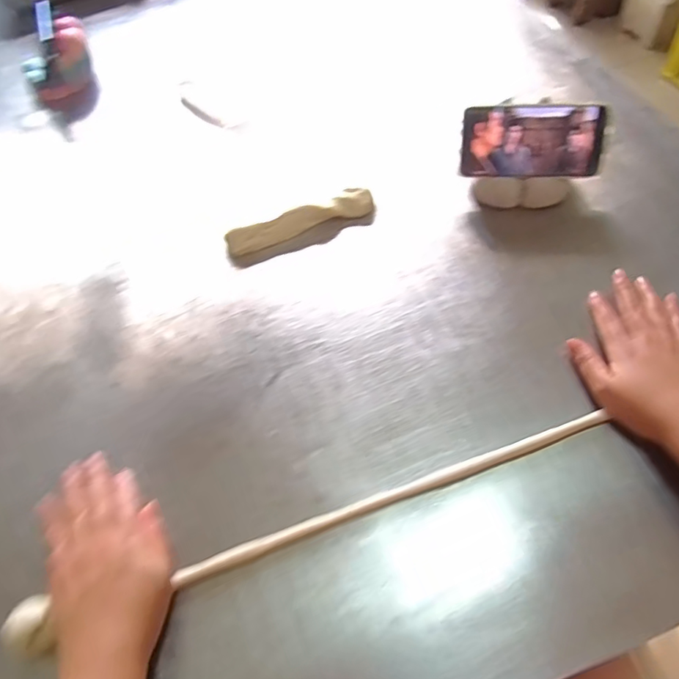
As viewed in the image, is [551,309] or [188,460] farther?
[551,309]

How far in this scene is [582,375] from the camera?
1.525ft

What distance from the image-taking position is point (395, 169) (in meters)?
0.643

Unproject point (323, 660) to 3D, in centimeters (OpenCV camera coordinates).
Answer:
(-1.2, 22.8, 37.1)

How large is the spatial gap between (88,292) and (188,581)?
335 millimetres

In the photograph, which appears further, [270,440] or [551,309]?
[551,309]

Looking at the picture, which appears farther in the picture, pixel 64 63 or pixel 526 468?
pixel 64 63

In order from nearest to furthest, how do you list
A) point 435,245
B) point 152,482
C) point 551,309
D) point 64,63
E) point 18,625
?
point 18,625 < point 152,482 < point 551,309 < point 435,245 < point 64,63

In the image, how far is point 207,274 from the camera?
1.939 feet

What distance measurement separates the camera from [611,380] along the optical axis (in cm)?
43.7

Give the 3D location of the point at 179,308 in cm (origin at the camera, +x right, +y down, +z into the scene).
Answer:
(-16.9, -3.3, 56.3)

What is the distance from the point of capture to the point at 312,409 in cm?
48.2

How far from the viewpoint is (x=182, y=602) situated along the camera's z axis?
0.389 metres

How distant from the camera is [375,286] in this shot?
0.550m

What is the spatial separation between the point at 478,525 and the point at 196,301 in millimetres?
357

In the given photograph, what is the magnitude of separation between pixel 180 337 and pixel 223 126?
351mm

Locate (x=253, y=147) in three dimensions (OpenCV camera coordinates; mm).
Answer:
(-113, -254, 704)

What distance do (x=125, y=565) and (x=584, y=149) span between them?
589mm

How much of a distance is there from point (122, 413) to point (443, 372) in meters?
0.296

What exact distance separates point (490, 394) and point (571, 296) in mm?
143

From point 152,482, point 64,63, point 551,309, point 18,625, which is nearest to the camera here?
point 18,625

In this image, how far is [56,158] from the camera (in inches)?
28.49

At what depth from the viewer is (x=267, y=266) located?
58.2cm
